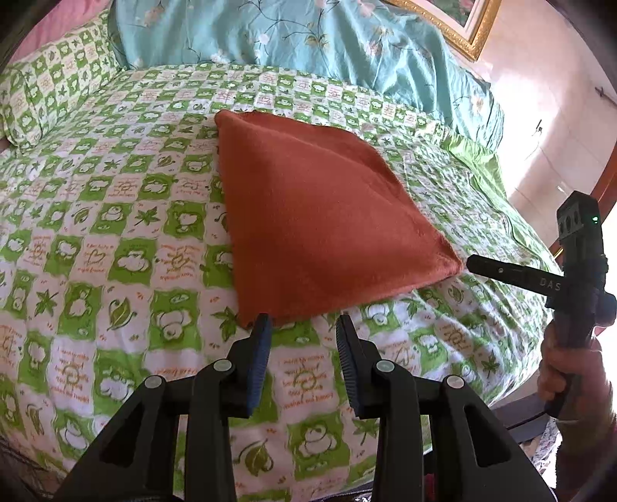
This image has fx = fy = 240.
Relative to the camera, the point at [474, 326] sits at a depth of 0.203 metres.
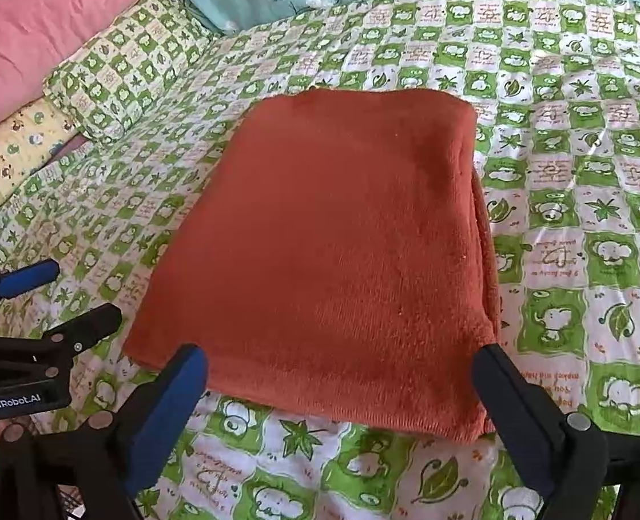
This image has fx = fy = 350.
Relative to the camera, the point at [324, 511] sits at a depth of 0.142 metres.
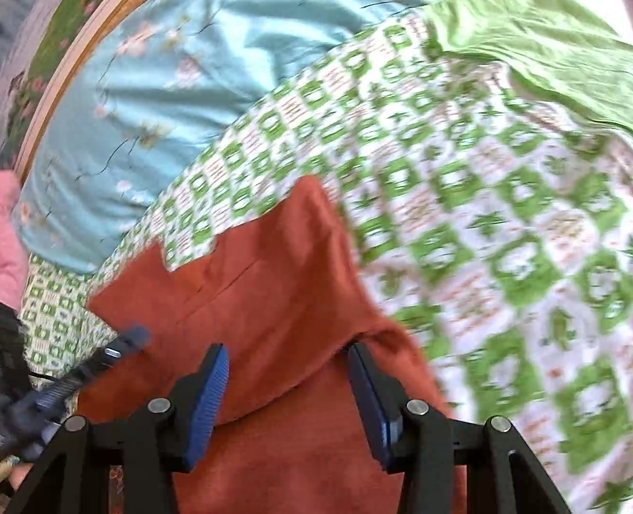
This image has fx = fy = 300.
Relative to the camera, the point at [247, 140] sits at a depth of 0.432 metres.
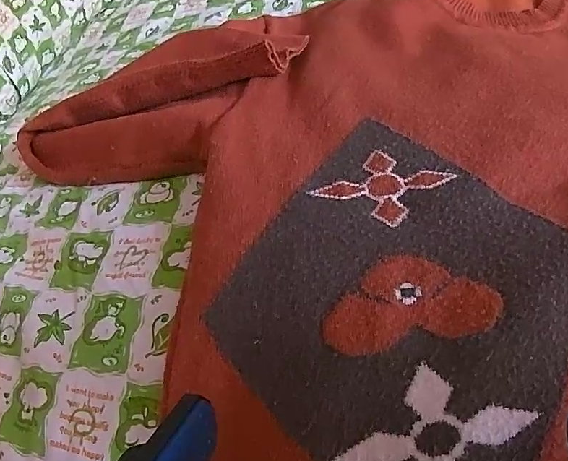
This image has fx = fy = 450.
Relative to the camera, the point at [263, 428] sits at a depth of 0.151 metres.
